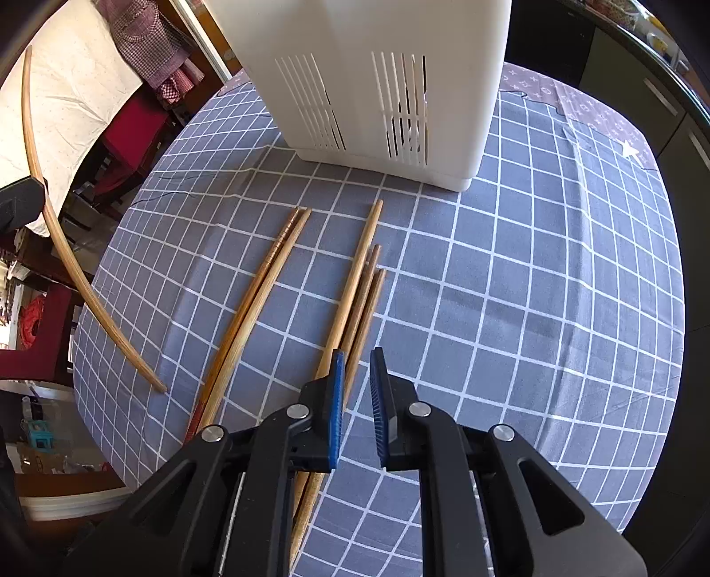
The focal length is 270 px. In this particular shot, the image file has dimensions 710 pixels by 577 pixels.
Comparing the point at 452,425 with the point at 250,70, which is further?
the point at 250,70

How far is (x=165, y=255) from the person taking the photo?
0.201 meters

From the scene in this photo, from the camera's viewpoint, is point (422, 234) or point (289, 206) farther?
point (289, 206)

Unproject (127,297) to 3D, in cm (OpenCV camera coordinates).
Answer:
(-22.1, 0.4, 20.1)

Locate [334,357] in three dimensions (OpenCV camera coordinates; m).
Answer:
(-0.008, 0.027, 0.112)

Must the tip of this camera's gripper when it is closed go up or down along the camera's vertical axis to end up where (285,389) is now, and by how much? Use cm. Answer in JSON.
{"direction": "down", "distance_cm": 1.9}

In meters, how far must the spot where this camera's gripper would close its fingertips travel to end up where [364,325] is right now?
0.027

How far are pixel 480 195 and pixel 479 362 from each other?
10.5 cm

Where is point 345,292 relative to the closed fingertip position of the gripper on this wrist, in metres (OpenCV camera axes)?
(-0.005, -0.037, 0.023)

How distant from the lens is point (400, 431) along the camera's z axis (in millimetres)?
73

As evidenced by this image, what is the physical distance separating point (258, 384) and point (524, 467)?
14.3cm

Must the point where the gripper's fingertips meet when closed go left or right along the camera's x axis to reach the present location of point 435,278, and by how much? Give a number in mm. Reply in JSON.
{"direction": "right", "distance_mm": 45}

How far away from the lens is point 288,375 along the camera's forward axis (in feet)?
0.491

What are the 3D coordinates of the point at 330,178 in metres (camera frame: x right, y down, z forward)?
(-0.016, -0.082, 0.183)

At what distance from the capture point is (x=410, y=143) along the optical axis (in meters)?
0.134

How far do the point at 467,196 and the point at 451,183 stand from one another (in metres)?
0.015

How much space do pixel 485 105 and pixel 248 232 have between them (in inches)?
6.65

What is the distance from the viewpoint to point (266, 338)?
0.159 metres

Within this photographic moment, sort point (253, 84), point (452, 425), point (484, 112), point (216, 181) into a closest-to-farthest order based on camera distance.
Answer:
point (452, 425) < point (484, 112) < point (253, 84) < point (216, 181)

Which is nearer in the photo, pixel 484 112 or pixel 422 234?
pixel 484 112

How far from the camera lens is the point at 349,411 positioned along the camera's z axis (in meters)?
0.138

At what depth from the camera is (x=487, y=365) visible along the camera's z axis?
0.129 metres

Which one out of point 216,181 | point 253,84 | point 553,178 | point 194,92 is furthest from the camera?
point 194,92

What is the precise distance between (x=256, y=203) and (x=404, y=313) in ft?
0.447

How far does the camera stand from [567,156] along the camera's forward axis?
15.1cm

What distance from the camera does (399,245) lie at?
0.158m

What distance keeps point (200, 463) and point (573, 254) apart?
211 mm
